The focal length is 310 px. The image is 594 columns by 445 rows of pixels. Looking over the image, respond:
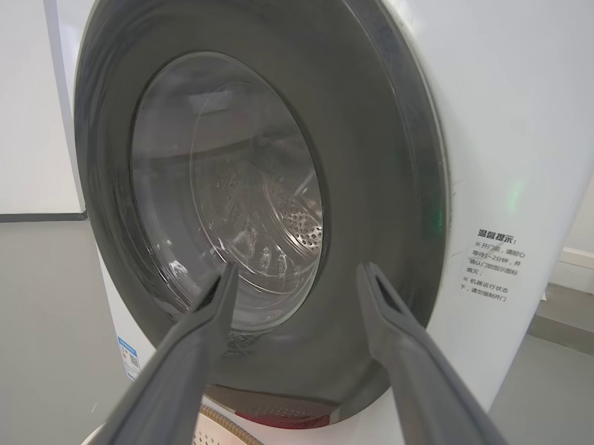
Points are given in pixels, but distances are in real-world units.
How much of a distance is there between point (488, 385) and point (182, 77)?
0.397m

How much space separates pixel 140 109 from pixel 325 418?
398 mm

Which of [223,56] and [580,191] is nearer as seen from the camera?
[580,191]

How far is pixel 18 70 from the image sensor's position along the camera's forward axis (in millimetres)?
1389

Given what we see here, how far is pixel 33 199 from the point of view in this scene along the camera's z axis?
1.551 metres

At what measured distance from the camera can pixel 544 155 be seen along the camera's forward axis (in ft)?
0.602

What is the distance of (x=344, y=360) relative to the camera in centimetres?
24.7

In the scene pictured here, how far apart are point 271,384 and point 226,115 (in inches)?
11.37

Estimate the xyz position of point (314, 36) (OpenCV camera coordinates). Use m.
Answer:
(0.010, -0.116, 0.199)

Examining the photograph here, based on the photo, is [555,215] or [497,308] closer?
[555,215]

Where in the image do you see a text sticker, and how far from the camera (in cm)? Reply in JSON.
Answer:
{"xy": [490, 266], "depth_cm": 21.1}

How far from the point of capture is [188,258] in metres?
0.444

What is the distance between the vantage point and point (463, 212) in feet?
0.698

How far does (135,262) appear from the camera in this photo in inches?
16.70

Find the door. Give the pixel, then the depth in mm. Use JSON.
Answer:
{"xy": [368, 185], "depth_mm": 205}

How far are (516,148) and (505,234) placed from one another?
5.5cm

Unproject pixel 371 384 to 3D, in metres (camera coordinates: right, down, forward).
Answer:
(0.059, 0.129, 0.233)

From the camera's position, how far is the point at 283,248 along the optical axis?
1.126 ft

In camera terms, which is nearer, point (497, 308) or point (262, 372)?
point (497, 308)
